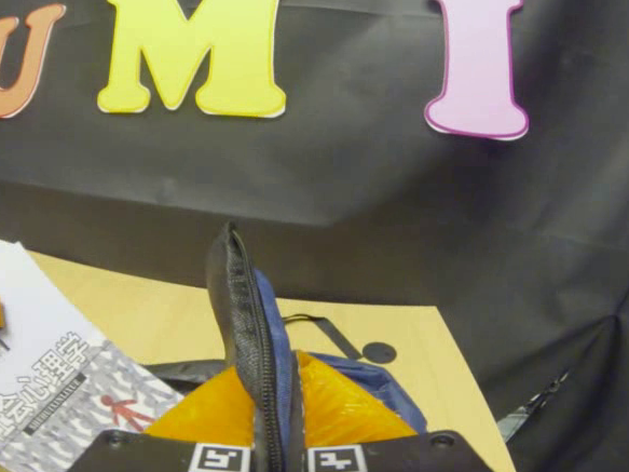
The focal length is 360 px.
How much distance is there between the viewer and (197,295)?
2.126ft

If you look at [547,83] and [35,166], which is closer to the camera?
[547,83]

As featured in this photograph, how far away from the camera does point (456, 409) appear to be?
1.421 ft

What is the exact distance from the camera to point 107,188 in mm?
580

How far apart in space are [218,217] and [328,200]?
0.190 m

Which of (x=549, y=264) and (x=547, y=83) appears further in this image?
(x=549, y=264)

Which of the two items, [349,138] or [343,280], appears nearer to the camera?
[349,138]

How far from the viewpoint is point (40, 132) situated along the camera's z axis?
544mm

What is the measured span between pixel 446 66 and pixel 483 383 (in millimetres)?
767

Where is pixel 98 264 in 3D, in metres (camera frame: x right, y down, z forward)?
(-0.464, 0.073, 0.666)

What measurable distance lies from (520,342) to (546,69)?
62.0cm

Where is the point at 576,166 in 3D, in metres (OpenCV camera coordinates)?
(0.480, -0.133, 0.503)

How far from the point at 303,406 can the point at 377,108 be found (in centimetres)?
51.3

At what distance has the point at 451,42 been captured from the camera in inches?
17.92

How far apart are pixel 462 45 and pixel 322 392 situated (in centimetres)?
57.6

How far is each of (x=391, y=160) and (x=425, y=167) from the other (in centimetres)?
5.9

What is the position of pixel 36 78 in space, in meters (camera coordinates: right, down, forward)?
(-0.568, -0.372, 0.496)

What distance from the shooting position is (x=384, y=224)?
0.591 m

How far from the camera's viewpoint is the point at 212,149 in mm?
554

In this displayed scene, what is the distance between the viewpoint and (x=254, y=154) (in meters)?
0.555

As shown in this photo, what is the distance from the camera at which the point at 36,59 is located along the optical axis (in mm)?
480
